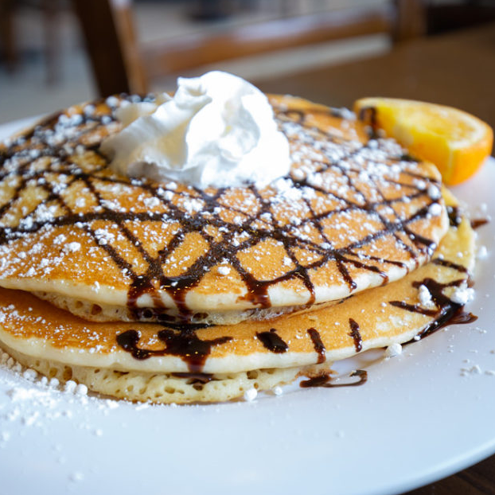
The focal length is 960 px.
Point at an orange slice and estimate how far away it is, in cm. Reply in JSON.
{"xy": [430, 132], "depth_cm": 40.0}
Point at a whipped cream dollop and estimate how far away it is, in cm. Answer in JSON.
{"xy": [202, 134], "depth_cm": 34.0}
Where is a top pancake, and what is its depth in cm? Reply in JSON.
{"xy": [189, 227], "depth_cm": 31.6}
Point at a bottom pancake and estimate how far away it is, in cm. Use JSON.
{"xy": [211, 345], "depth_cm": 29.6}
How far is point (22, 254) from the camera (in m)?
0.316
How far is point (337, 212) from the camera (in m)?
0.334
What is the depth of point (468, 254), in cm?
34.6
